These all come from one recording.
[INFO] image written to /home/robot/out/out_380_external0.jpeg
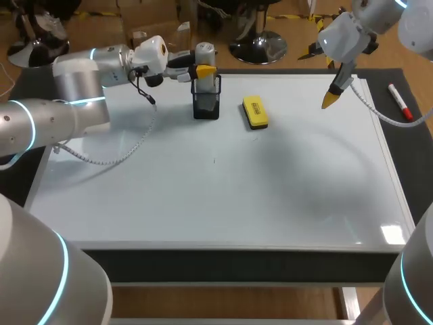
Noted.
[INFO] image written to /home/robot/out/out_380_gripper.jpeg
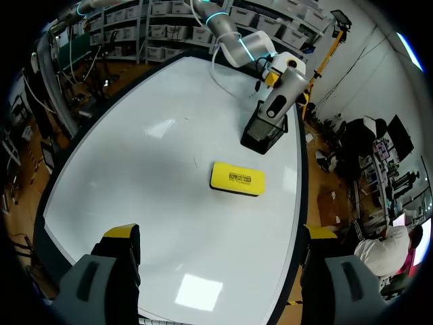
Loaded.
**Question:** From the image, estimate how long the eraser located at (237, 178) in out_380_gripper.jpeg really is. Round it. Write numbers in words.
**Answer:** eleven centimetres

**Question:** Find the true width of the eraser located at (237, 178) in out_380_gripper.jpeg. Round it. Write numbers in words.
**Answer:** five centimetres

